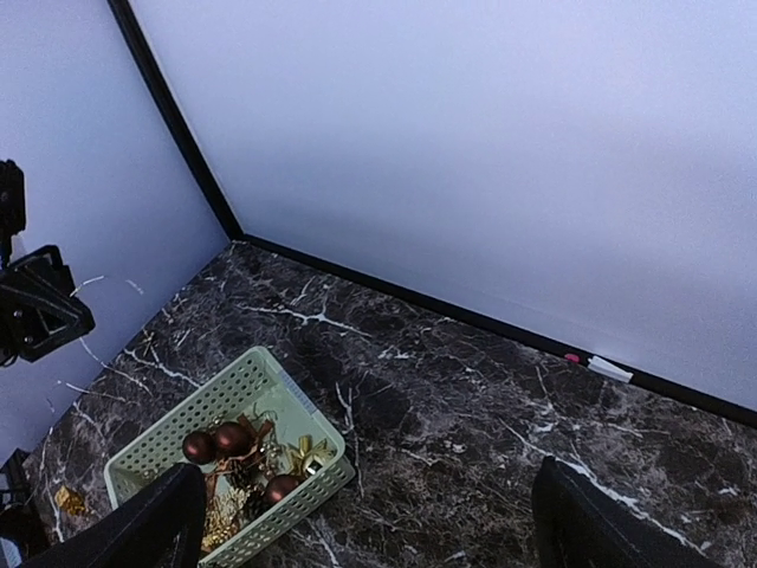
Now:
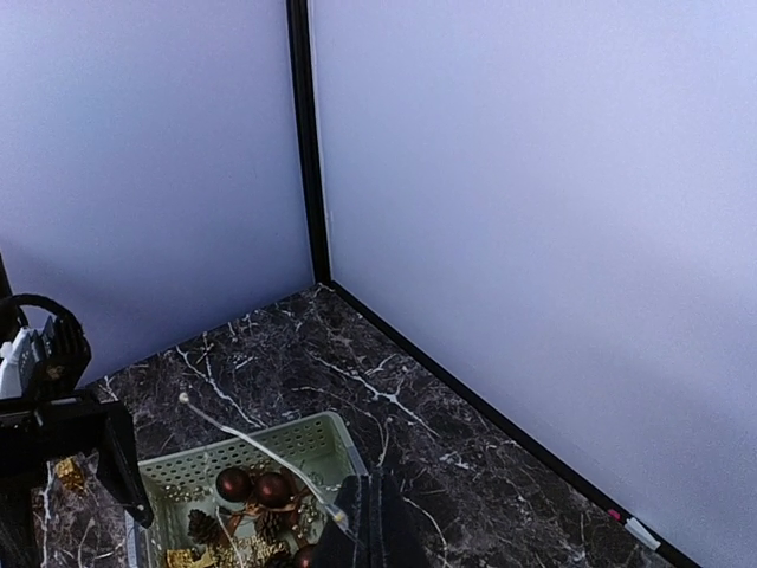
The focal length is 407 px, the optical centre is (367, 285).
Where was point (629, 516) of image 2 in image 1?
[590, 355]
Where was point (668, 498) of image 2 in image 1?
[619, 324]
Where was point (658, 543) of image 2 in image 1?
[630, 374]
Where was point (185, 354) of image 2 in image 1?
[132, 352]
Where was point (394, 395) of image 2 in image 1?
[322, 314]
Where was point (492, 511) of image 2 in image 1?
[443, 391]
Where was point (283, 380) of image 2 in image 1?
[220, 339]
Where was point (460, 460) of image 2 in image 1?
[399, 352]
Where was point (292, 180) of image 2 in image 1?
[172, 156]
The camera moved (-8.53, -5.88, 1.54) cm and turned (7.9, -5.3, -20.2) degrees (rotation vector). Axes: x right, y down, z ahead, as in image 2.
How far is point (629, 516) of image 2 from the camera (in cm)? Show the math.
Match in image 1: (590, 355)
Lens distortion: too large to triangulate
Depth ≈ 42.4 cm
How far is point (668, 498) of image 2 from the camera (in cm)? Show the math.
Match in image 1: (619, 324)
Lens distortion: too large to triangulate
Depth ≈ 37.0 cm
